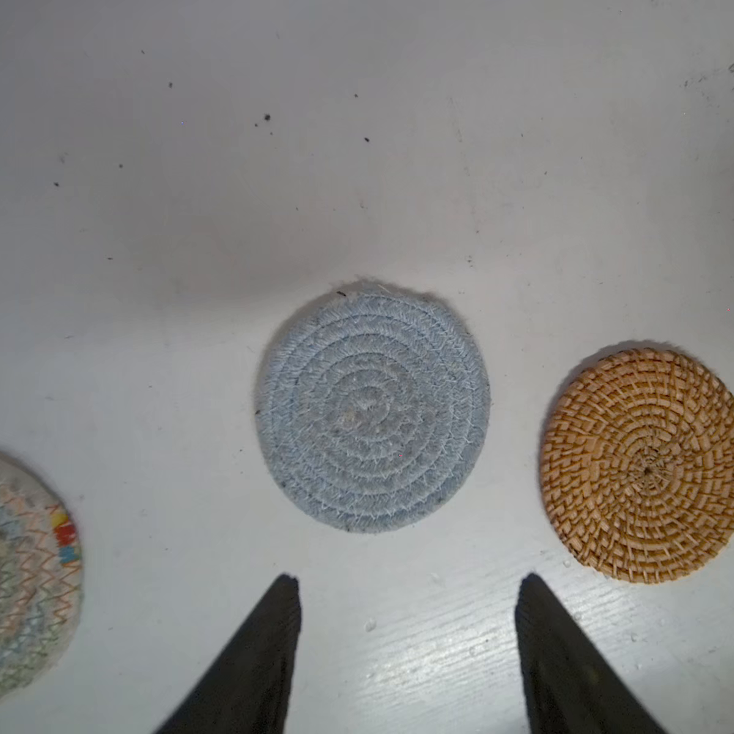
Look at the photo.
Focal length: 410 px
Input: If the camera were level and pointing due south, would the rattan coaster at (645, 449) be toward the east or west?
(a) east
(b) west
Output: b
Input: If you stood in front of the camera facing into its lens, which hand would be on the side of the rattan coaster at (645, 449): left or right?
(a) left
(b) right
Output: a
